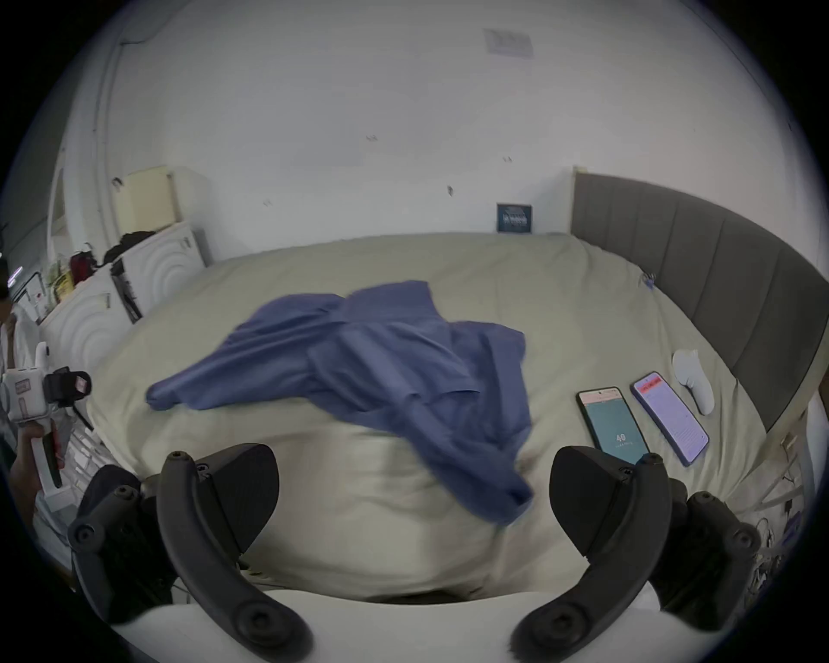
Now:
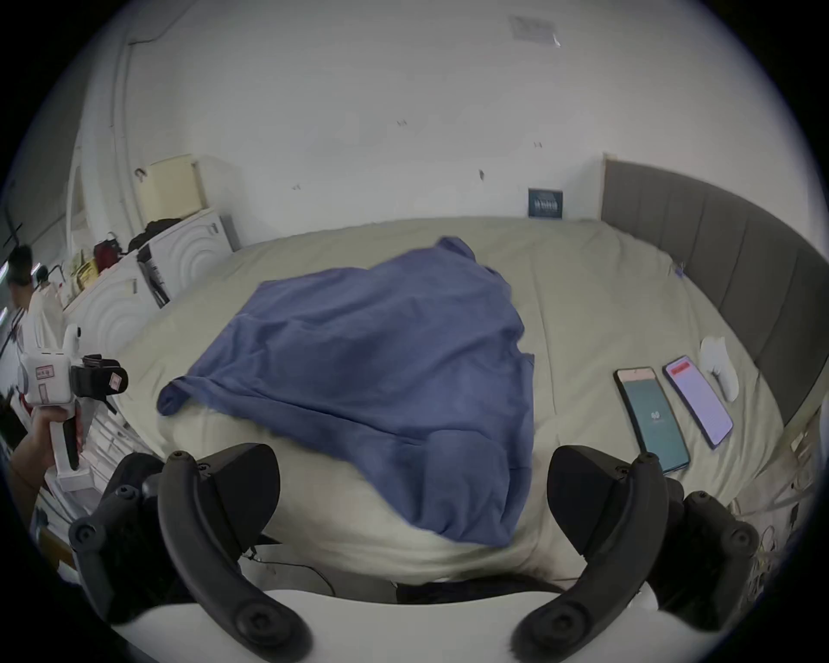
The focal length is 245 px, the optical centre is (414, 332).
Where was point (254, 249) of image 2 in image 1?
[225, 265]
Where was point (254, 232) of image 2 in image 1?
[225, 247]
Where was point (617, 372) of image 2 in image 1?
[579, 394]
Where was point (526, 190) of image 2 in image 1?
[495, 205]
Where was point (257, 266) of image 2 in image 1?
[226, 284]
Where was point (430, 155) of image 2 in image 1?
[399, 171]
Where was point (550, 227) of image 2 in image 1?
[517, 242]
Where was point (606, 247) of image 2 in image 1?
[573, 261]
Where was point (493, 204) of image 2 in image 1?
[462, 220]
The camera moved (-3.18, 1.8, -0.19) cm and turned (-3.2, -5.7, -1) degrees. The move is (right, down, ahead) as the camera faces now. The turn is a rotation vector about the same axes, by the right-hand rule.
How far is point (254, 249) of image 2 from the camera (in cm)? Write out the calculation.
Same point in image 1: (225, 265)
Lens distortion: too large to triangulate
Depth by eye: about 110.9 cm
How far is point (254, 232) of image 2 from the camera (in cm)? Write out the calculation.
Same point in image 1: (225, 247)
Lens distortion: too large to triangulate
Depth by eye: about 133.4 cm
